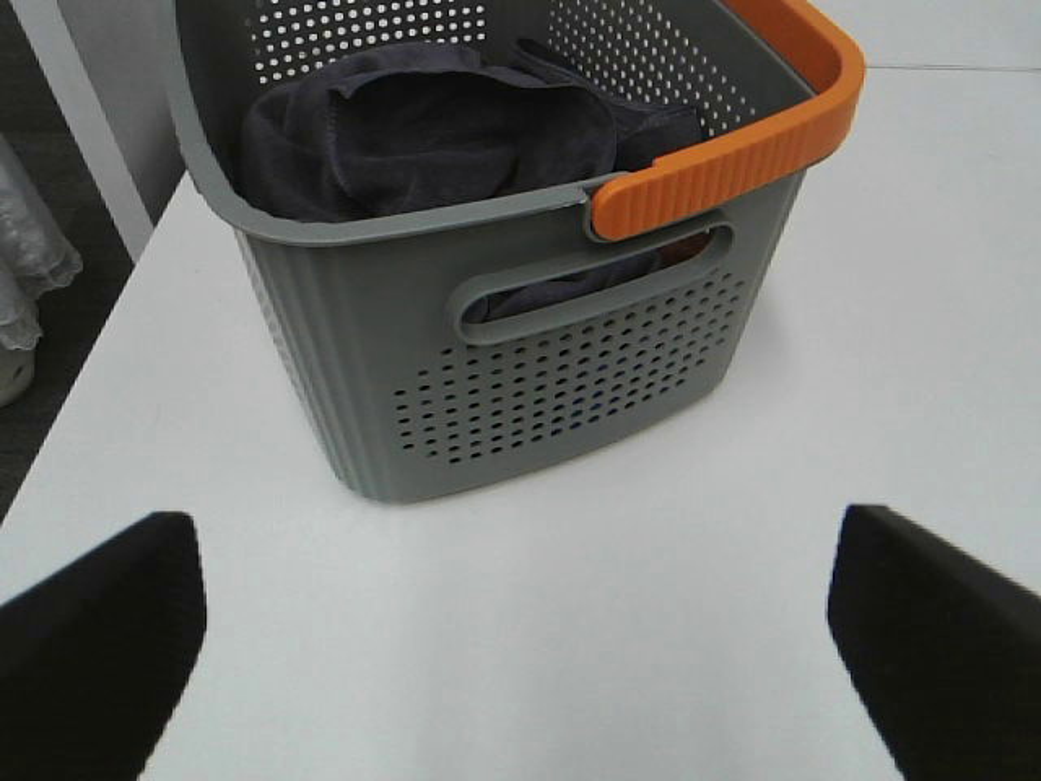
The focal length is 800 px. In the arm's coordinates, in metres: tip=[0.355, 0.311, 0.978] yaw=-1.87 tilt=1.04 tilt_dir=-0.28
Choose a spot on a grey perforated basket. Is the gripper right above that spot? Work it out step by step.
Grey perforated basket: pixel (537, 375)
Spot straight below the gripper: below the picture
Offset right in the picture ≈ 0.007 m
Offset up in the picture ≈ 0.162 m
Picture right, in the arm's axes = (cos(yaw), sin(yaw)) = (cos(-1.87), sin(-1.87)) = (-0.295, -0.956)
Picture up, in the arm's axes = (-sin(yaw), cos(yaw)) = (0.956, -0.295)
Move = offset right × picture right + offset up × picture up = 0.007 × (-0.295, -0.956) + 0.162 × (0.956, -0.295) = (0.153, -0.054) m
Goal = tip + move = (0.355, 0.311) + (0.153, -0.054) = (0.508, 0.257) m
Length of the move = √(0.153² + (-0.054)²) = 0.162 m
Lined up (within 0.02 m)? 0.162 ≥ 0.02, so no
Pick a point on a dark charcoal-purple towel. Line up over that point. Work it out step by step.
Dark charcoal-purple towel: pixel (426, 134)
Spot straight below the gripper: below the picture
Offset right in the picture ≈ -0.050 m
Offset up in the picture ≈ 0.323 m
Picture right, in the arm's axes = (cos(yaw), sin(yaw)) = (cos(-1.87), sin(-1.87)) = (-0.295, -0.956)
Picture up, in the arm's axes = (-sin(yaw), cos(yaw)) = (0.956, -0.295)
Move = offset right × picture right + offset up × picture up = -0.050 × (-0.295, -0.956) + 0.323 × (0.956, -0.295) = (0.324, -0.047) m
Goal = tip + move = (0.355, 0.311) + (0.324, -0.047) = (0.679, 0.264) m
Length of the move = √(0.324² + (-0.047)²) = 0.327 m
Lined up already (within 0.02 m)? 0.327 ≥ 0.02, so no
